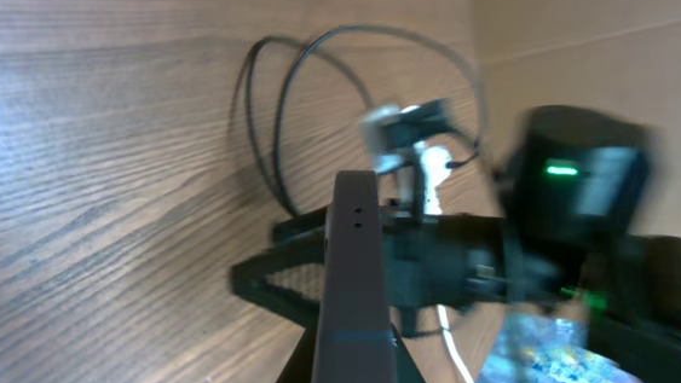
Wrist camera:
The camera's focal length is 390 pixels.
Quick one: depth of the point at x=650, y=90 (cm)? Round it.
About 65 cm
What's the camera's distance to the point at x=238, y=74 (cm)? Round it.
About 34 cm
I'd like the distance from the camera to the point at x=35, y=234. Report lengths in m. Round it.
About 0.23 m
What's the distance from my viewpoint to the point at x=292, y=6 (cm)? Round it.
About 39 cm
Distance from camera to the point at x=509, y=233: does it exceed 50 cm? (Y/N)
N
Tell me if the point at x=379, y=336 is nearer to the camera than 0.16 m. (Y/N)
Y
